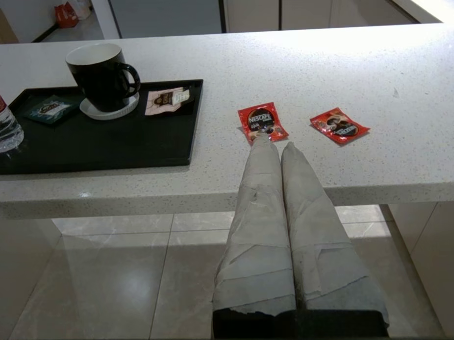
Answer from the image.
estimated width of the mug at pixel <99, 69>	9cm
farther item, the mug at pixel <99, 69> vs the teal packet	the teal packet
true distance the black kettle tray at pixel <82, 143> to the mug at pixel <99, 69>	12cm
